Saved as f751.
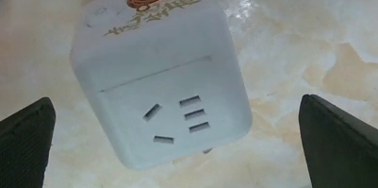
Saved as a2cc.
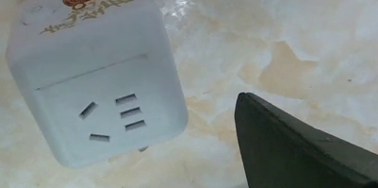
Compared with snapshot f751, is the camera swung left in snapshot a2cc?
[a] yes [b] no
[b] no
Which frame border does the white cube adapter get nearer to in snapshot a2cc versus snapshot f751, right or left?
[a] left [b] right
[a] left
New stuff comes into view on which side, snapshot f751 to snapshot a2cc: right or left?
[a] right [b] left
[a] right
